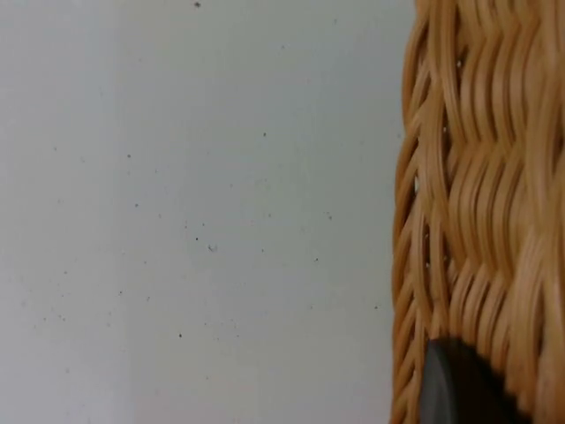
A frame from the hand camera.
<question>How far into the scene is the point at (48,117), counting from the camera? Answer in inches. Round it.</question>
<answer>roughly 7 inches</answer>
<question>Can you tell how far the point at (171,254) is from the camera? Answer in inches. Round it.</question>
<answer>roughly 8 inches</answer>
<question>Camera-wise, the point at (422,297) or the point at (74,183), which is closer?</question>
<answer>the point at (422,297)</answer>
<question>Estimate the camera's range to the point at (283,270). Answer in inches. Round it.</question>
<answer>roughly 8 inches</answer>
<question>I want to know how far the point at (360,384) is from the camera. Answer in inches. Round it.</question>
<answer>roughly 8 inches</answer>
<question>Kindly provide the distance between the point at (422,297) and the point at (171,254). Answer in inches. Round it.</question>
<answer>roughly 4 inches</answer>
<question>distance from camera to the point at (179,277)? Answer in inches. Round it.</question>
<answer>roughly 8 inches</answer>
